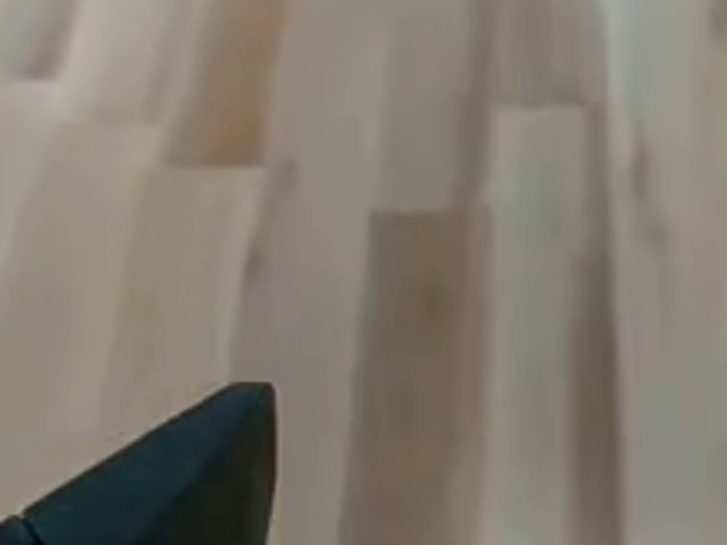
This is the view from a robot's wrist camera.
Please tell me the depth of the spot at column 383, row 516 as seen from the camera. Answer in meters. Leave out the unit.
0.336
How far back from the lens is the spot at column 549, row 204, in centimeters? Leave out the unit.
39.0
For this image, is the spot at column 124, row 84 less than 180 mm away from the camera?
no
